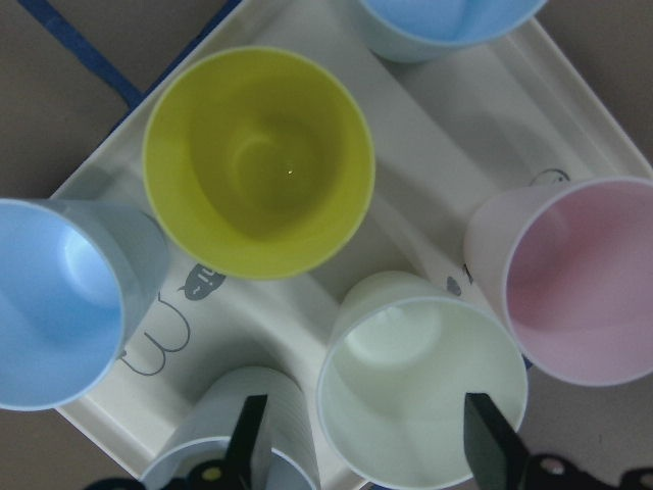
Measured from the camera, the point at [155, 135] is 155 mm away.
Measured from the camera, the point at [461, 390] is 207 mm away.
Measured from the camera, the point at [235, 377] is 239 mm away.
Measured from the camera, the point at [106, 298] is 243 mm away.
Measured from the camera, the point at [167, 428] is 261 mm away.
Measured from the camera, the point at [51, 397] is 170 mm away.
